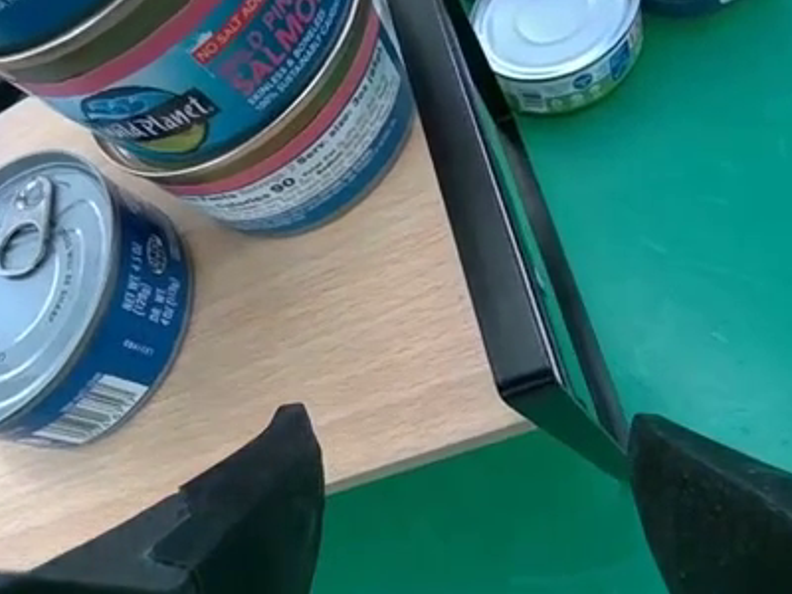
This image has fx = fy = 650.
**Question:** If this photo were rotated 360 degrees, which side would the top lid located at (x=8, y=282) be on, left or right?
**Answer:** Left

**Question:** Say someone nudges the top lid straight away from the middle of the picture. Would it slide left or right?
**Answer:** Left

